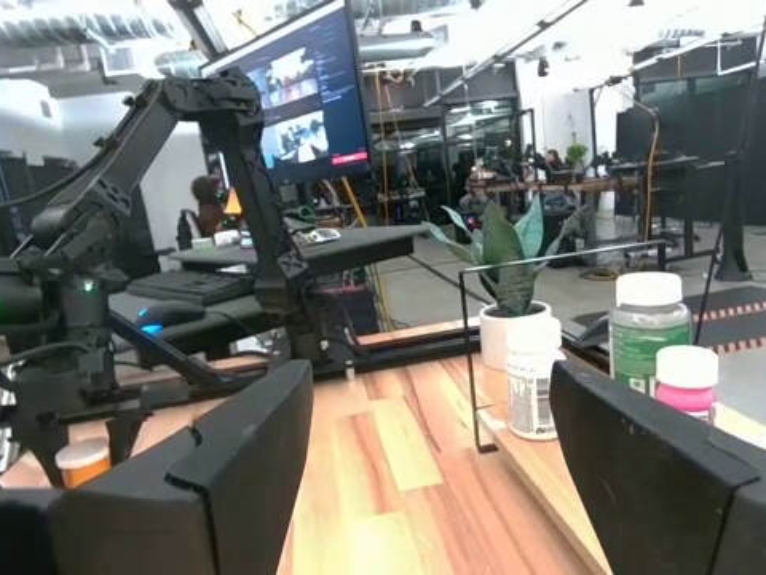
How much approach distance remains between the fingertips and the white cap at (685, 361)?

219 millimetres

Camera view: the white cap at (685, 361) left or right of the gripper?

right

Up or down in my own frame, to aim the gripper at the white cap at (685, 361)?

down

